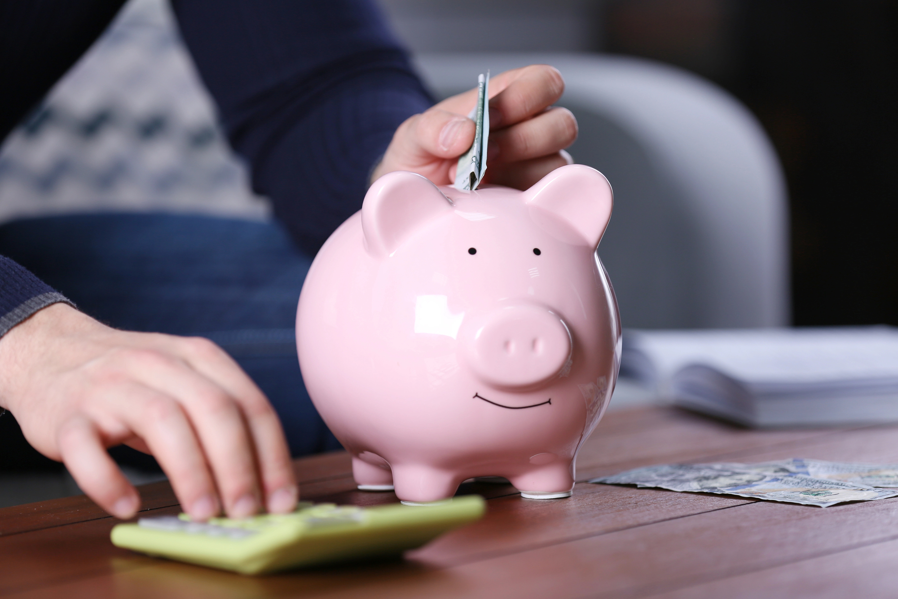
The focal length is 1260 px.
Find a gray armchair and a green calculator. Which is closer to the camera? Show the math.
Gray armchair: pixel (667, 185), depth ≈ 156.1 cm
Green calculator: pixel (297, 535), depth ≈ 49.8 cm
Compare the depths: 49.8 < 156.1
Closer to the camera: green calculator
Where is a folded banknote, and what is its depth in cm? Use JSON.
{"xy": [480, 140], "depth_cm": 66.1}
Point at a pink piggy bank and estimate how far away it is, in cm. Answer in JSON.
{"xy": [463, 332], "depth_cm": 59.6}
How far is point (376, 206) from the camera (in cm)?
60.7
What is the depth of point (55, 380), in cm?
57.1
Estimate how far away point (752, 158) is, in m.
1.627
